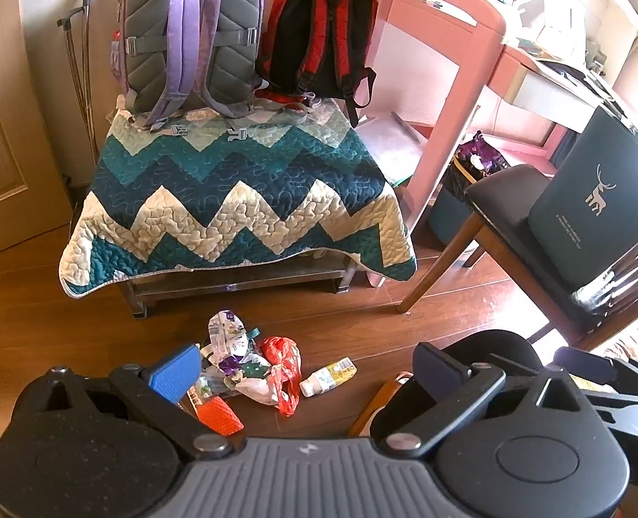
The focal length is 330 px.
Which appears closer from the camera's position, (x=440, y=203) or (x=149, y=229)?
(x=149, y=229)

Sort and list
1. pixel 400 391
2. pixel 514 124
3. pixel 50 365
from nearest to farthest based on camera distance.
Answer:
pixel 400 391
pixel 50 365
pixel 514 124

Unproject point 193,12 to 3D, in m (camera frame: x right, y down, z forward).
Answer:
(-0.228, -0.464, 0.454)

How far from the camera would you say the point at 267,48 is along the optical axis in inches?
27.78

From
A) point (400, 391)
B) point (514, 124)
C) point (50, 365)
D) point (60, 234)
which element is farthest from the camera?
point (514, 124)

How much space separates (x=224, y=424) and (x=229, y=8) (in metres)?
0.861

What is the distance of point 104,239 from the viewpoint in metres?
0.510

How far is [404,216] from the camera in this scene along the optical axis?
2.483 ft

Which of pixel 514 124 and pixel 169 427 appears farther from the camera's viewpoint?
pixel 514 124

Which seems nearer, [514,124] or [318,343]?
[318,343]

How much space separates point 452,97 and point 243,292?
27.34 inches

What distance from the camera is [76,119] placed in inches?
26.71

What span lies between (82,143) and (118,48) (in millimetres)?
347

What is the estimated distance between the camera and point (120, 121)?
645 millimetres

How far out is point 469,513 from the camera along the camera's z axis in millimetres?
38

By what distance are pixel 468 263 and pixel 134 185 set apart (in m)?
1.053

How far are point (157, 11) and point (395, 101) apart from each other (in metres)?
0.818

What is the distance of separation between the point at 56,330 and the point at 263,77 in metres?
0.872

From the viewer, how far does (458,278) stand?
106.2 centimetres

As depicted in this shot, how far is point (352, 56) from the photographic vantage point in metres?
0.752

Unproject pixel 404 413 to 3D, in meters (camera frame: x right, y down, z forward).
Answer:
(0.117, 0.207, 0.399)

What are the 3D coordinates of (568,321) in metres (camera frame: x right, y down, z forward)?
(0.491, 0.118, 0.503)

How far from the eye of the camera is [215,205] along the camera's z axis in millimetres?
542
